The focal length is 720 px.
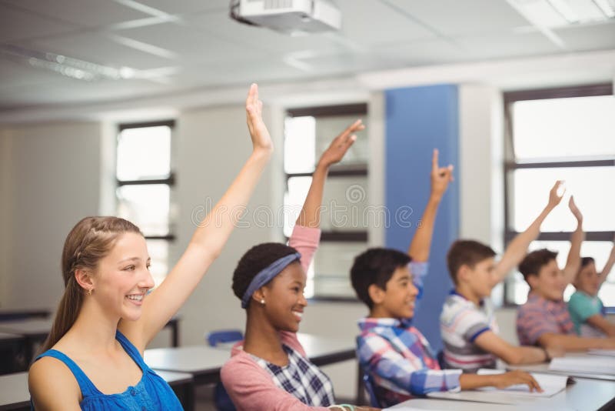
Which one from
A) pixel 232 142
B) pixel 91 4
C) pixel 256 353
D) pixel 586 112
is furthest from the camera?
pixel 232 142

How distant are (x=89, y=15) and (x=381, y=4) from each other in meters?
1.77

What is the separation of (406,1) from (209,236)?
2.75 m

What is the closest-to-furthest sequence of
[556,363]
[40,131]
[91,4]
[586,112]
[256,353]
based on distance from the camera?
[256,353] → [556,363] → [91,4] → [586,112] → [40,131]

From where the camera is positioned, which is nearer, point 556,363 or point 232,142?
point 556,363

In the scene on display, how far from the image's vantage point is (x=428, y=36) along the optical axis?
4.81m

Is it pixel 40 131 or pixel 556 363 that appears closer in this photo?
pixel 556 363

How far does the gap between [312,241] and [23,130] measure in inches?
252

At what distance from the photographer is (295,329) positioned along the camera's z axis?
2203mm

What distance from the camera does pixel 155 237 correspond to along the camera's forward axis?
23.9 feet

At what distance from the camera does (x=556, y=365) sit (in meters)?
3.10

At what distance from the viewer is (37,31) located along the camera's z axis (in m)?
4.77

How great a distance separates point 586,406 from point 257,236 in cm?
449

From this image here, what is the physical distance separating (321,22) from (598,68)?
7.82 feet

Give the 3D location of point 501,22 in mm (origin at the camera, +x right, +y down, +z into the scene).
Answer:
(1197, -1126, 4461)

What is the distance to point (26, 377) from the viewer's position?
118 inches

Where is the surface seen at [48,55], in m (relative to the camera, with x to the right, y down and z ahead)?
(-1.92, -1.12, 5.38)

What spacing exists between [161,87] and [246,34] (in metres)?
1.98

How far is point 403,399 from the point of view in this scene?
2570 millimetres

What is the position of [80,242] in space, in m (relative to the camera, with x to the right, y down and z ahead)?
(-0.48, 0.08, 1.53)

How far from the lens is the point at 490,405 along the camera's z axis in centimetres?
225

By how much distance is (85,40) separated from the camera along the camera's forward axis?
4.96 m

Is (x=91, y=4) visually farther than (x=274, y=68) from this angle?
No
